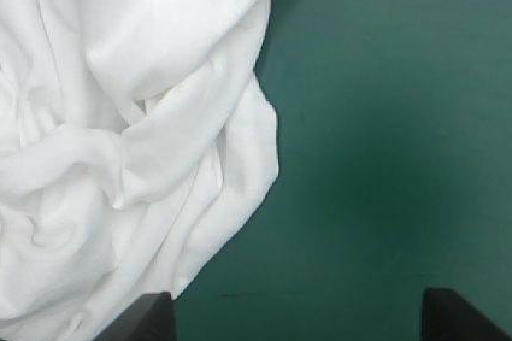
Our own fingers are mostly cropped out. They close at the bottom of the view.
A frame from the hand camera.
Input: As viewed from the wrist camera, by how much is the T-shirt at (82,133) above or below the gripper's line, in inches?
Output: Up 0.4 inches
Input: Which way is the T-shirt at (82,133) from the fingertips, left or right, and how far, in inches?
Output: Left 3.0 inches
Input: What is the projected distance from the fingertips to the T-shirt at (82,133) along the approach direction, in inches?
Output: ~4.2 inches
